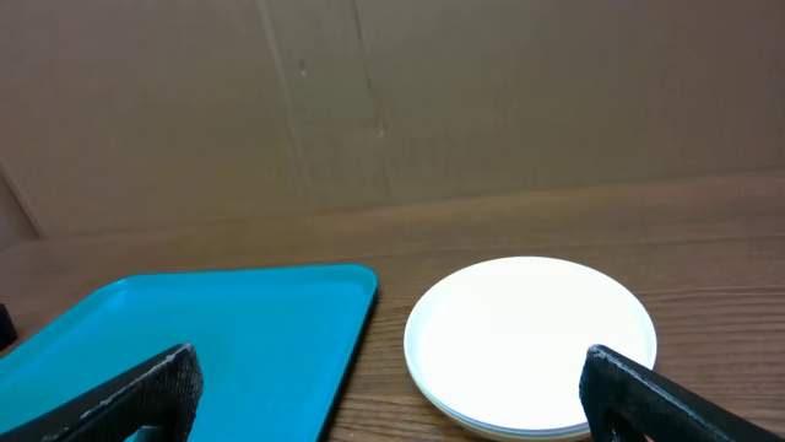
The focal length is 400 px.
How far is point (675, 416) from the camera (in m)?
0.07
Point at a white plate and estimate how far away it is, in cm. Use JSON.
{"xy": [505, 325], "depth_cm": 34.4}
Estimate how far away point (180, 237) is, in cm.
71.8
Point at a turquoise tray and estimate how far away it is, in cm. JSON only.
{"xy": [271, 321], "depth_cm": 42.8}
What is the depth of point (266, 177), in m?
0.69
